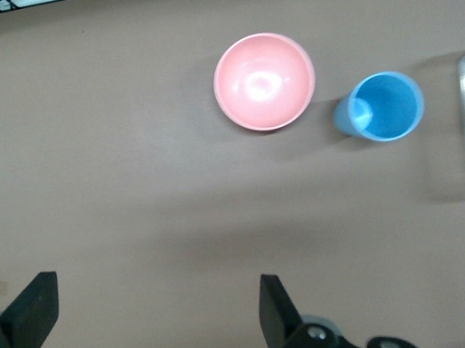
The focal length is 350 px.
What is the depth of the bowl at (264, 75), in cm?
48.0
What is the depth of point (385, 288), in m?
0.516
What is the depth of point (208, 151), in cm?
54.4
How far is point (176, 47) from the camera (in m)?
0.549
